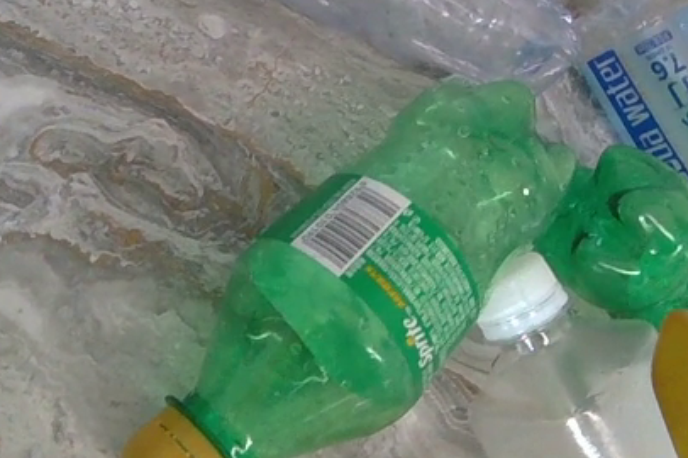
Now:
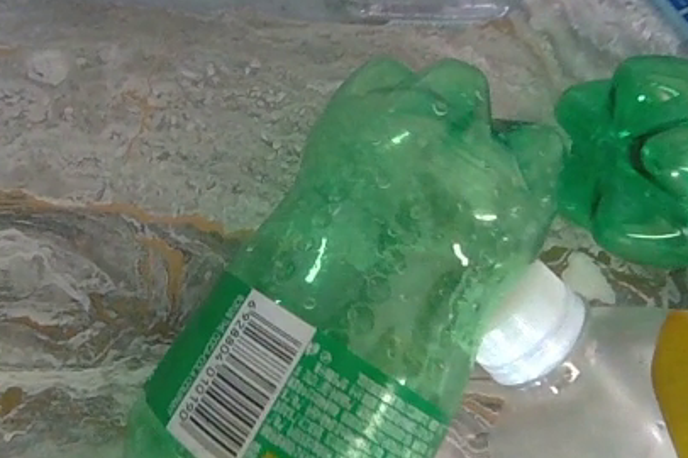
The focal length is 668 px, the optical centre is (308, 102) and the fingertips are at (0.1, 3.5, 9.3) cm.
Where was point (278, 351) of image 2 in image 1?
[383, 209]
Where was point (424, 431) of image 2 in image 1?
[467, 301]
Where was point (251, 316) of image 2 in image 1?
[363, 189]
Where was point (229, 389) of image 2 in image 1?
[344, 225]
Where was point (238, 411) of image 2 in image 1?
[350, 238]
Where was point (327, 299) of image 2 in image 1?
[418, 191]
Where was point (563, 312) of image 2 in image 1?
[551, 292]
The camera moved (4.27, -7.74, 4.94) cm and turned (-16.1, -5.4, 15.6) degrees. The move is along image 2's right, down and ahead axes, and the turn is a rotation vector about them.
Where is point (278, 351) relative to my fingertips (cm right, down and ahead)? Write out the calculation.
Same point in image 1: (383, 209)
Lens distortion: small
Without the rotation = (383, 209) rotated by (16.1, 5.4, -15.6) degrees = (448, -11)
Disparity in y = -11 - 351 = -362 px
Pixels from centre = -11 - 102 = -113 px
Depth = (focal length * move down - pixels from centre * move ahead) / disparity = (668 * (-7.74) - (-113) * 4.94) / (-362) = (-5170.32 - (-558.22)) / (-362) = -4612.1 / (-362) = 12.7 cm
Right of the camera = (x - centre x) * depth / focal length = (278 - 308) * 12.7 / 668 = -0.6 cm
Down from the camera = (y - centre y) * depth / focal length = (351 - 102) * 12.7 / 668 = 4.7 cm
From the fingertips = (right, down, depth) - fingertips = (-0.6, 4.7, 12.7) - (0.1, 3.5, 9.3) = (-0.7, 1.2, 3.4) cm
Would closing now pinch that exact spot? no
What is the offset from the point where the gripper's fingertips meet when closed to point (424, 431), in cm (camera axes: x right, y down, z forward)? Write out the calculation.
Same point in image 1: (467, 301)
Lens distortion: small
Without the rotation = (467, 301) rotated by (16.1, 5.4, -15.6) degrees = (551, 55)
Disparity in y = 55 - 431 = -376 px
Pixels from centre = 55 - 102 = -47 px
Depth = (focal length * move down - pixels from centre * move ahead) / disparity = (668 * (-7.74) - (-47) * 4.94) / (-376) = (-5170.32 - (-232.18)) / (-376) = -4938.14 / (-376) = 13.1 cm
Right of the camera = (x - centre x) * depth / focal length = (424 - 308) * 13.1 / 668 = 2.3 cm
Down from the camera = (y - centre y) * depth / focal length = (431 - 102) * 13.1 / 668 = 6.5 cm
From the fingertips = (right, down, depth) - fingertips = (2.3, 6.5, 13.1) - (0.1, 3.5, 9.3) = (2.2, 3.0, 3.8) cm
Would closing now pinch that exact spot? no
